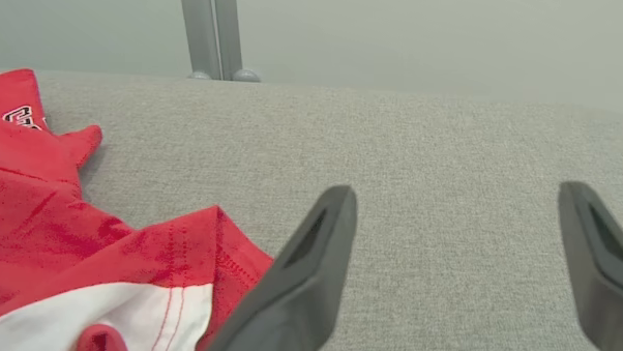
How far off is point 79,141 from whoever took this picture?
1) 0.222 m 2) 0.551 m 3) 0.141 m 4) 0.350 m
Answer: 4
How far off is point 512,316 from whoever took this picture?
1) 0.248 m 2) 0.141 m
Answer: 1
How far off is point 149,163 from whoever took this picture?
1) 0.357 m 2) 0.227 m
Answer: 1
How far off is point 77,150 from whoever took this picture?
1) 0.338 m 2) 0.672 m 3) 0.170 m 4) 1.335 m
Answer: 1
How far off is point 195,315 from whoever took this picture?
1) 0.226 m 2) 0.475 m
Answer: 1
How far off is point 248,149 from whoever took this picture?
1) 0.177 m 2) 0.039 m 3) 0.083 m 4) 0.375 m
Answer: 4
